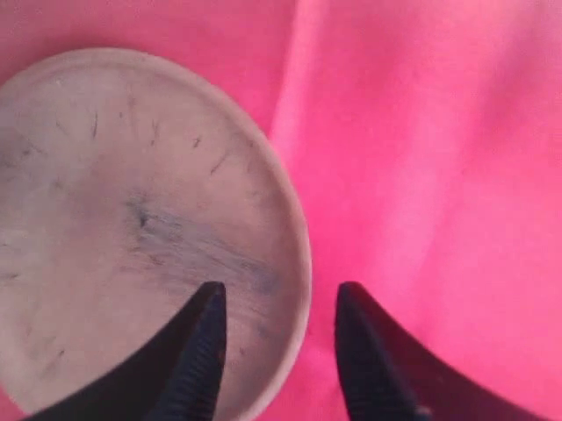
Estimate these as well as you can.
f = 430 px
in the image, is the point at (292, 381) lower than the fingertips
yes
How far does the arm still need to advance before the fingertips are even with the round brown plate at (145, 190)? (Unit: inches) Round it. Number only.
2
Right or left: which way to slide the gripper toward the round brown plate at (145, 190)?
left
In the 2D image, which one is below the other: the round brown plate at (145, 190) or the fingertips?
the fingertips
